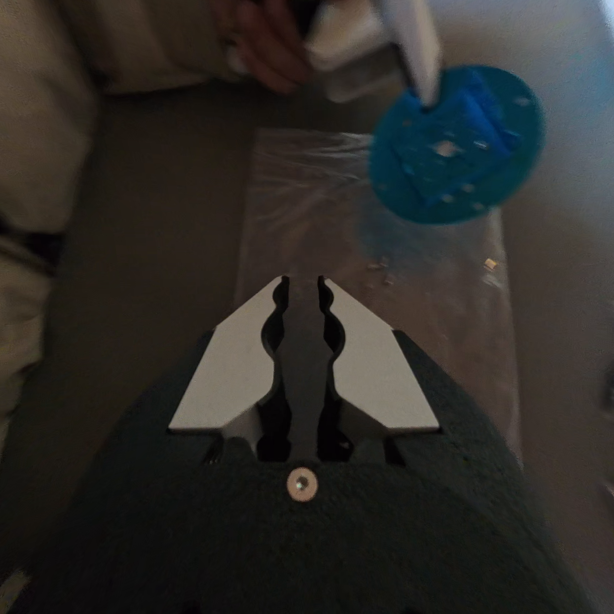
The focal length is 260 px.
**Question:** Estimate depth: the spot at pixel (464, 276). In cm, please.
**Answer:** 16.9 centimeters

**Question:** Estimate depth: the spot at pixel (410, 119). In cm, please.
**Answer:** 14.1 centimeters

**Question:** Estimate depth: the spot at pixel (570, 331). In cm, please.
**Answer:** 15.5 centimeters

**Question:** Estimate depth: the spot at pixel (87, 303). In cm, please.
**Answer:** 19.6 centimeters

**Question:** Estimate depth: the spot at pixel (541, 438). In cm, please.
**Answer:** 14.4 centimeters

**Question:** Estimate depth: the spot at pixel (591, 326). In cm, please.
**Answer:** 15.4 centimeters

